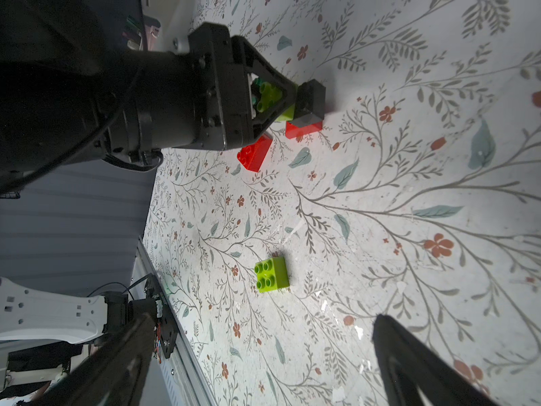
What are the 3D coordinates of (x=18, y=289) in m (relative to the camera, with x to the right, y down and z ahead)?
(-0.355, 0.113, 0.313)

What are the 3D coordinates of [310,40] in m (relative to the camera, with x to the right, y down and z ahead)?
(0.048, -0.183, 0.273)

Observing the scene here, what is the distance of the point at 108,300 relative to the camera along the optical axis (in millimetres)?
456

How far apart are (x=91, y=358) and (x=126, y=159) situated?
0.383 feet

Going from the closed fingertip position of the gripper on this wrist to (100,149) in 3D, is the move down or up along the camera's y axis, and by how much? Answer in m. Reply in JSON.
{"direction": "up", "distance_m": 0.079}

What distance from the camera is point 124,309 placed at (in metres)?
0.475

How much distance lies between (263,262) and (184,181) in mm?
326

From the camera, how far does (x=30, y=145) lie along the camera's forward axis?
0.110 meters

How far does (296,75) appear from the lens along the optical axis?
28.6 centimetres

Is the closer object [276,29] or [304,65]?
[304,65]

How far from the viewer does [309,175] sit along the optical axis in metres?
0.255

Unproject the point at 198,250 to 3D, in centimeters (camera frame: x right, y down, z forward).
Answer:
(-13.8, 8.4, 43.2)

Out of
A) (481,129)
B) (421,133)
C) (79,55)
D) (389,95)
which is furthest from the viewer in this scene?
(389,95)

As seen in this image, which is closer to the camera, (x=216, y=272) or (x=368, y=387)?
(x=368, y=387)

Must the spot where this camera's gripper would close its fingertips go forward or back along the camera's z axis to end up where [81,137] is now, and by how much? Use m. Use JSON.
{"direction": "forward", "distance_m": 0.025}

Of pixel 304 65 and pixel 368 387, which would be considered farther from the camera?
pixel 304 65

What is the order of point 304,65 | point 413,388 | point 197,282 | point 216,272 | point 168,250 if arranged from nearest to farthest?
point 413,388, point 304,65, point 216,272, point 197,282, point 168,250

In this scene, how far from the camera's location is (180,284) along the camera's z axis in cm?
47.3

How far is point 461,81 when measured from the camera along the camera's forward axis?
163 mm

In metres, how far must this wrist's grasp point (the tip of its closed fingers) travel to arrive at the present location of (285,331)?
0.183

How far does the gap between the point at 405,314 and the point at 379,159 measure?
0.116 meters

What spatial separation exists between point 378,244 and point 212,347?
0.307 m

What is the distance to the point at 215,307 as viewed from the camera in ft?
1.197

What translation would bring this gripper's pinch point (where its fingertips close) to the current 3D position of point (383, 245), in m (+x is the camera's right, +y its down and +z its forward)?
(0.095, -0.016, 0.095)

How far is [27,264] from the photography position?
590mm

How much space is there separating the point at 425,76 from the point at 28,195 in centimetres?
81.7

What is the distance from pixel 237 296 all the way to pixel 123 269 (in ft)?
2.024
